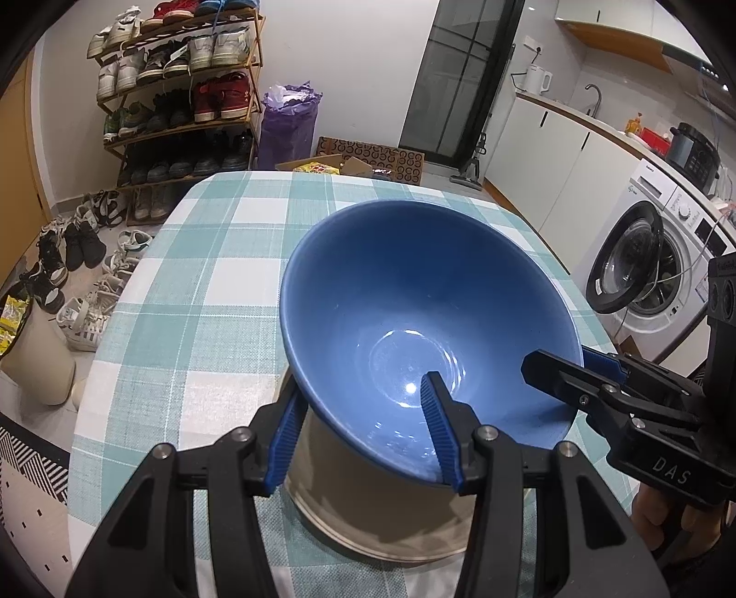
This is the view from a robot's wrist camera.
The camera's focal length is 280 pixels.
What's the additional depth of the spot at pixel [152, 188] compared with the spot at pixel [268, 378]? 70.9 centimetres
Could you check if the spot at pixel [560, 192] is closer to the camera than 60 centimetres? no
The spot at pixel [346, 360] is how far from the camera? 16.5 centimetres
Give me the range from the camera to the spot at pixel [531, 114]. 132.2 centimetres
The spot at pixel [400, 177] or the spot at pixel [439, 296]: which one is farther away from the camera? the spot at pixel [400, 177]
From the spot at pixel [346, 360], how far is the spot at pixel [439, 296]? 8.6 centimetres
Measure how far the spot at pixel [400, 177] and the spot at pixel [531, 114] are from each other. 117.9 centimetres
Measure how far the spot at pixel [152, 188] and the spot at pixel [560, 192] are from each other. 209.7 centimetres
